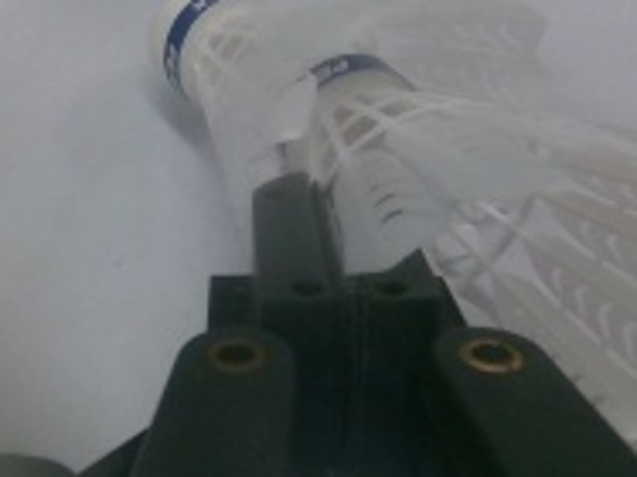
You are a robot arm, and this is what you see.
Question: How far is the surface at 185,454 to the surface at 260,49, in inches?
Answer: Approx. 3.6 inches

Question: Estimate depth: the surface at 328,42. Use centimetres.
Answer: Approx. 13.5 centimetres

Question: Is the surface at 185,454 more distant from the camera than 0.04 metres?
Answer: Yes

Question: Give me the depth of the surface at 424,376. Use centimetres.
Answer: Approx. 7.6 centimetres

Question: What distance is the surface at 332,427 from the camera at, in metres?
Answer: Approx. 0.081 metres

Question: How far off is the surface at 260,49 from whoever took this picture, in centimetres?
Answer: Approx. 13.3 centimetres

